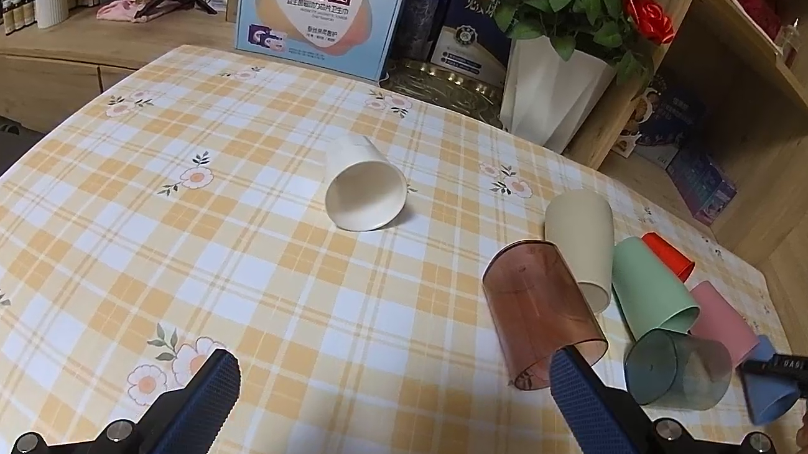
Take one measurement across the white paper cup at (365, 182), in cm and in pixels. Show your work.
True span: about 6.4 cm
Endpoints: (324, 182), (406, 182)
Span in pixels = 406 - 324 = 82 px
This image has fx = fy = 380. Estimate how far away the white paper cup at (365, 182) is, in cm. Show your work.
Depth = focal length * true span / span in pixels = 380 * 6.4 / 82 = 29.7 cm
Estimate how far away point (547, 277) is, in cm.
24.4
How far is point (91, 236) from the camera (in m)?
0.232
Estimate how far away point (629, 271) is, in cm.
31.7
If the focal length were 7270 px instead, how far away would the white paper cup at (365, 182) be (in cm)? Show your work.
Depth = focal length * true span / span in pixels = 7270 * 6.4 / 82 = 567.4 cm
